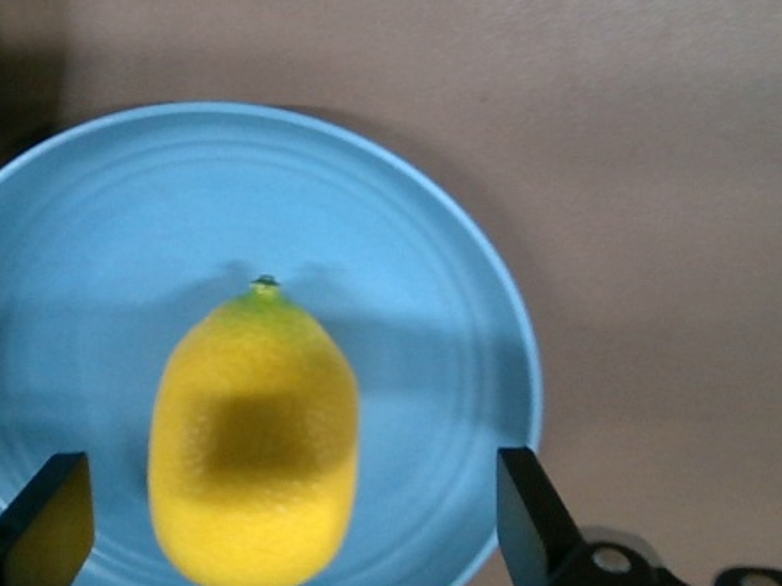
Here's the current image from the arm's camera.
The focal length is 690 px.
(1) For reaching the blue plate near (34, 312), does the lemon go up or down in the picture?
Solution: up
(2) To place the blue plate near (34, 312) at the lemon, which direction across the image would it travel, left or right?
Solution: right
